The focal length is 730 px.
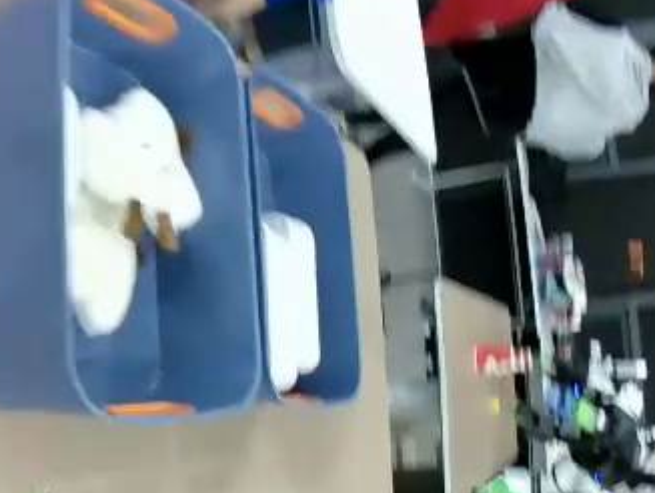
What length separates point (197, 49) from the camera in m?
0.535

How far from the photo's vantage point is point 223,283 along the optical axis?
53.0 cm

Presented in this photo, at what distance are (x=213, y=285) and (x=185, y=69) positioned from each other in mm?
171

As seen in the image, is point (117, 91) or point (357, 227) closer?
point (117, 91)

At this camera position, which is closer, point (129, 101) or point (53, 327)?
point (53, 327)

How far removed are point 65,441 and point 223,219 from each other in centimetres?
19.9

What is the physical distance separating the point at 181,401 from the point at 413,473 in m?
2.883

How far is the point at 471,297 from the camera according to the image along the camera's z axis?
2.271m

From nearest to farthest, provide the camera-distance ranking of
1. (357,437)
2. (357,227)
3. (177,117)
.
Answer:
1. (177,117)
2. (357,437)
3. (357,227)

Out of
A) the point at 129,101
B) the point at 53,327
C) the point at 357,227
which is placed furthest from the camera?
the point at 357,227

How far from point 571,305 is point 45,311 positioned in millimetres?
4381

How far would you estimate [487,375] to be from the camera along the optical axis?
2371 millimetres

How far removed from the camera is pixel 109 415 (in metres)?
0.355

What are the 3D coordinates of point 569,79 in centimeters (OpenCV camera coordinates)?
(102.1, -71.1, 290.3)

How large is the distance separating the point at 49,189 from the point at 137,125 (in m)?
0.108

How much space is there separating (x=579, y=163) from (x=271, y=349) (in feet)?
14.903

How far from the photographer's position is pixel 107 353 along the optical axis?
0.490m

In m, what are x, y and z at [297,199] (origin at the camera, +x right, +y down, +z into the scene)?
(-0.031, -0.049, 0.755)

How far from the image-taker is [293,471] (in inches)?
29.46

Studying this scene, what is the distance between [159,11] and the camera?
0.484 meters

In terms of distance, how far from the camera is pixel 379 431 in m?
1.006

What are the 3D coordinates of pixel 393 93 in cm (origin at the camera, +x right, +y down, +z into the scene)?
(12.9, -29.5, 137.6)
